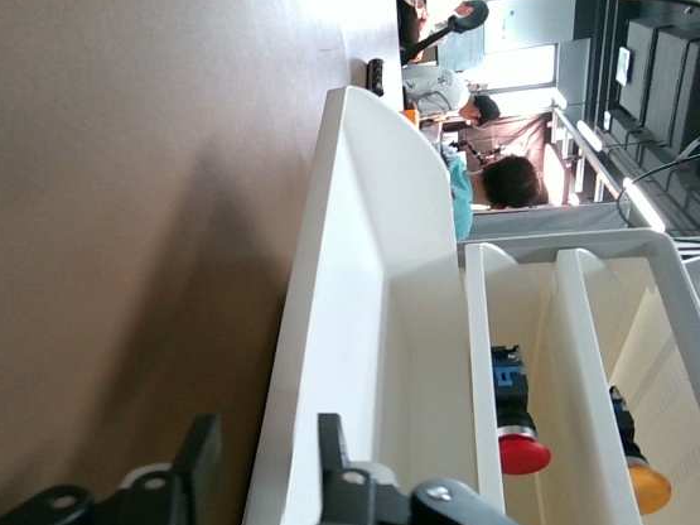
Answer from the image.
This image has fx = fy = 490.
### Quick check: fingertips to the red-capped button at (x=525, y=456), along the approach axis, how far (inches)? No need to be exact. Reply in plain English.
Measured along the approach axis, the fingertips are short of the red-capped button at (x=525, y=456) by 5 in.

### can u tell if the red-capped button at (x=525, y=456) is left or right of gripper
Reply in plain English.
Relative to my fingers, the red-capped button at (x=525, y=456) is on my right.

